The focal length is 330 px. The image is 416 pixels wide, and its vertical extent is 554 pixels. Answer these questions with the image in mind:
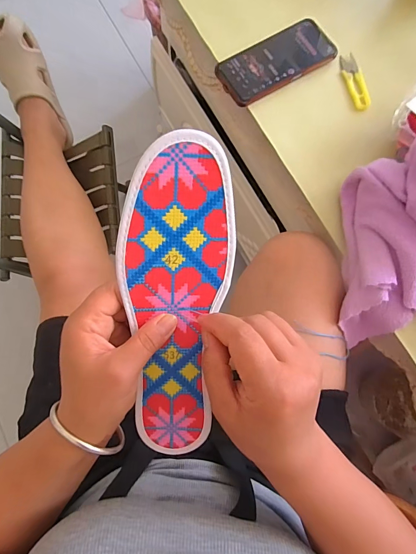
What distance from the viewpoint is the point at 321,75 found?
0.51 m

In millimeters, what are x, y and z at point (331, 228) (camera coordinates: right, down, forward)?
(153, -58, 440)

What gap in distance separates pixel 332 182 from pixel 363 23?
11.27 inches

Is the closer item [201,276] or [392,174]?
[201,276]

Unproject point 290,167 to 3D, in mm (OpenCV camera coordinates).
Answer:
(107, -143, 466)

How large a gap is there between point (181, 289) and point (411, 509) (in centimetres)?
61.9

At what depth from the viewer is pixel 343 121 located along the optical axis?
0.50 m

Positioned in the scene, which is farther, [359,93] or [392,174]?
[359,93]

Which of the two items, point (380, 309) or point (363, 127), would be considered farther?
point (363, 127)

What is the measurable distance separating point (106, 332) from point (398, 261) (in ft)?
1.10

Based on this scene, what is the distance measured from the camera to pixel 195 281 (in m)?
0.25

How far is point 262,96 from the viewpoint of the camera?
1.600 feet

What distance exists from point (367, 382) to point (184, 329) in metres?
0.61

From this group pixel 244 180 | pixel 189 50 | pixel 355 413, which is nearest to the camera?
pixel 189 50

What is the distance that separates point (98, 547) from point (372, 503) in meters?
0.21

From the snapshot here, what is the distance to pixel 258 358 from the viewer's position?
7.92 inches

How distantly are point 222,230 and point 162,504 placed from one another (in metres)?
0.23

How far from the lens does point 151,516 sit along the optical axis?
245 mm

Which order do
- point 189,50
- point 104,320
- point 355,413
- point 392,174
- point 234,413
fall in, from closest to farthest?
point 234,413 < point 104,320 < point 392,174 < point 189,50 < point 355,413

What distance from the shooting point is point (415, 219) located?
388mm

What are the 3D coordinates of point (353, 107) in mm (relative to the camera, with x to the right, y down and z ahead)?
(200, -234, 503)

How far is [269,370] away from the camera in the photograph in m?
0.20

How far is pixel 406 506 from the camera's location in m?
0.57
